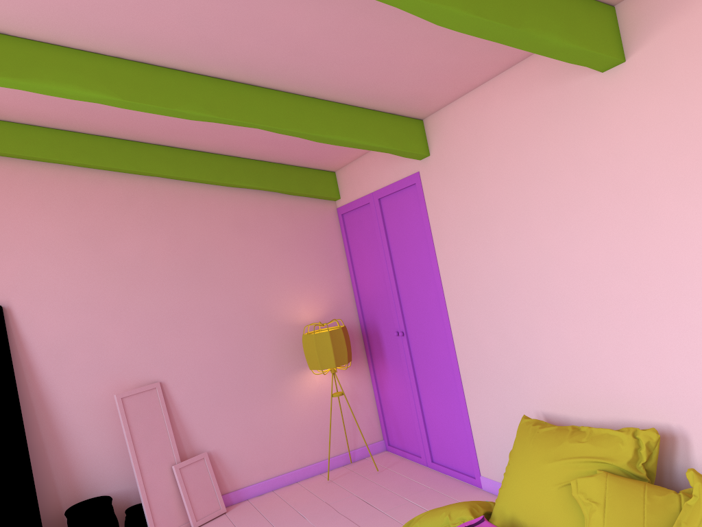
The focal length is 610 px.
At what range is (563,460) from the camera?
326 centimetres

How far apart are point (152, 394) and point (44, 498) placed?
1.16 metres

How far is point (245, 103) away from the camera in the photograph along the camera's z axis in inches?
161

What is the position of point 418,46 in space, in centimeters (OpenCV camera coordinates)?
(39, -128, 348)

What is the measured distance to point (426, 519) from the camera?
389 centimetres

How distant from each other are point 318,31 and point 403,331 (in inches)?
116

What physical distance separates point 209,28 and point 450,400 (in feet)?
11.0

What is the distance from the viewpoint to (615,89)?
121 inches

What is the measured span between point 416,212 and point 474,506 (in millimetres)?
2318

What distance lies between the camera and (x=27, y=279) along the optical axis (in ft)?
16.8

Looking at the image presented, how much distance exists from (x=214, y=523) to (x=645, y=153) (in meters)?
4.45

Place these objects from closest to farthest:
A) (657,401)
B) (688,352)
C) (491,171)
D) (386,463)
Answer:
(688,352), (657,401), (491,171), (386,463)

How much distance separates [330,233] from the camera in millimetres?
6294

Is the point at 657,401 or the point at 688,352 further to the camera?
the point at 657,401

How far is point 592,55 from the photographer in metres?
2.95

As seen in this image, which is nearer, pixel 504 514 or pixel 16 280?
pixel 504 514

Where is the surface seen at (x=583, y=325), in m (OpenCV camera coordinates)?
(1.36, 0.32, 3.56)

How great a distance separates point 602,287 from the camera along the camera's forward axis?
133 inches

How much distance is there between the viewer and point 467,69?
3759 millimetres

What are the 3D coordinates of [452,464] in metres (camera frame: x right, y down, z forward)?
(0.87, 1.67, 5.23)

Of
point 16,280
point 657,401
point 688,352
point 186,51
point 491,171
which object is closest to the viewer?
point 688,352

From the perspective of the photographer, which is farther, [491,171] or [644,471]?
[491,171]

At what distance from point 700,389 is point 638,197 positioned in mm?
982
